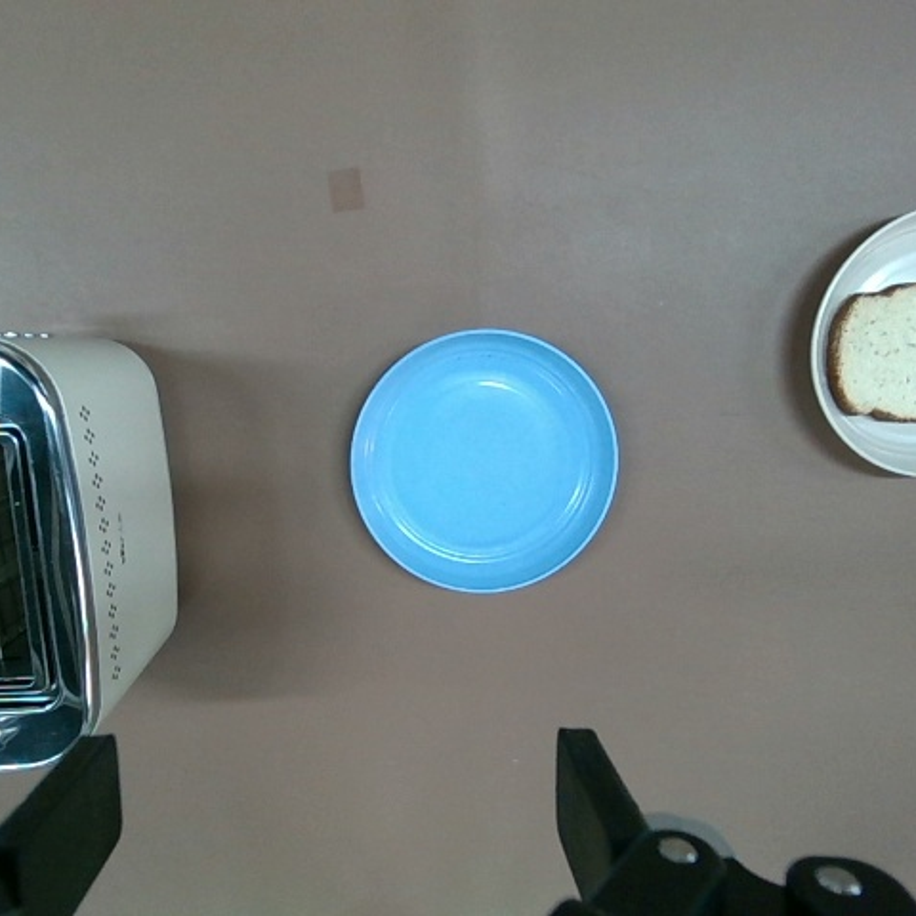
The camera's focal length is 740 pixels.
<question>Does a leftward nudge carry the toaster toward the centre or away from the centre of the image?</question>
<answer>away from the centre</answer>
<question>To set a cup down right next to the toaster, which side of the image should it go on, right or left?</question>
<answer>left</answer>
